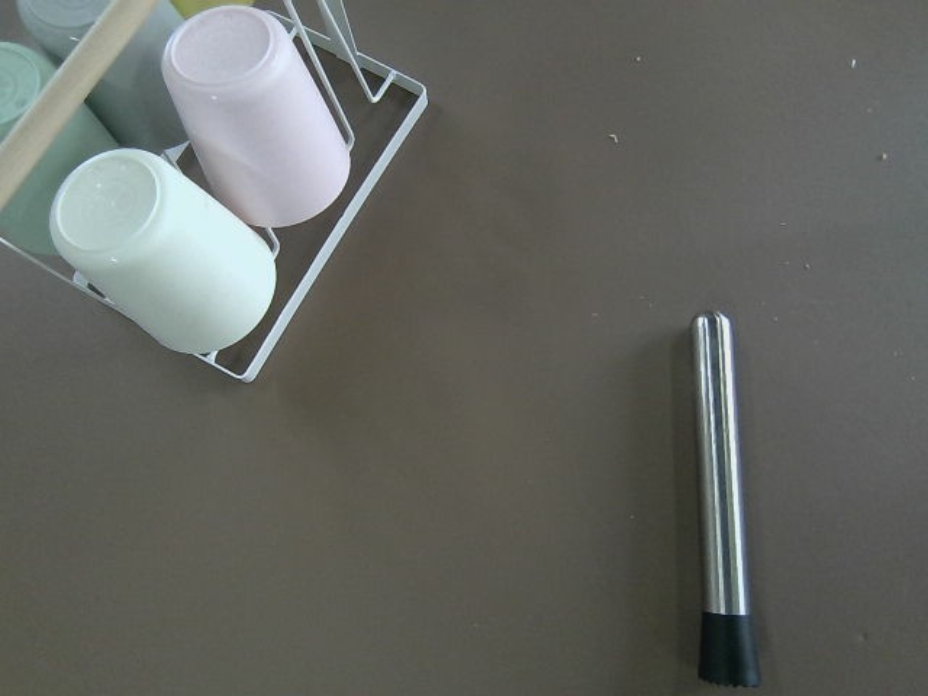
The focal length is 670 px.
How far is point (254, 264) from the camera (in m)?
0.33
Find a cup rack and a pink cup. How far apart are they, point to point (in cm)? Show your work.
Cup rack: at (400, 97), depth: about 46.3 cm
Pink cup: at (266, 137), depth: about 30.3 cm
Offset across the image: about 9.0 cm
Depth offset = 46.3 - 30.3 = 16.0 cm
Distance = sqrt(offset across the image^2 + depth offset^2) = sqrt(9.0^2 + 16.0^2) = 18.4 cm
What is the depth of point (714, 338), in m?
0.40
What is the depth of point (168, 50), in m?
0.29
